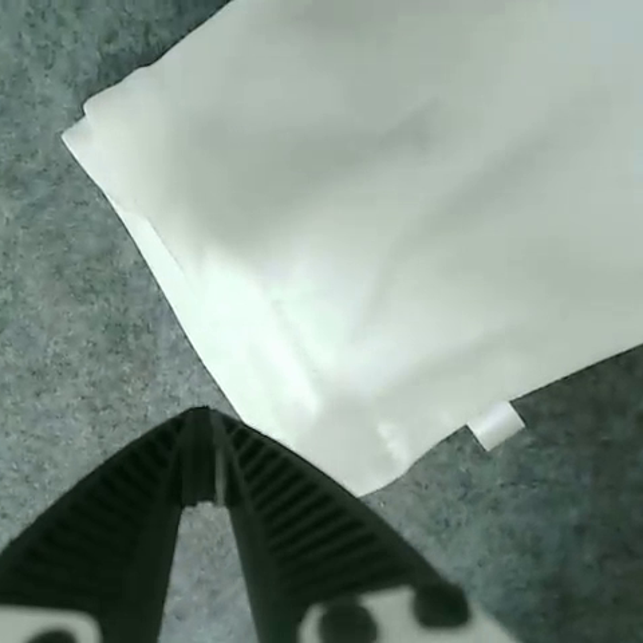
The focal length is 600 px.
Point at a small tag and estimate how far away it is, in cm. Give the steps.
Pixel: (496, 426)
Edge pixels: (477, 438), (516, 411)
Size in the image = √((516 - 477)² + (438 - 411)²) = 47 px
Actual size ≈ 1.5 cm
Depth = focal length · actual size / size in the image = 600 · 1.5 / 47 = 19.1 cm
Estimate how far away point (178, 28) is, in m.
0.157
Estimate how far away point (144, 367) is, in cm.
18.9
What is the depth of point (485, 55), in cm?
15.8
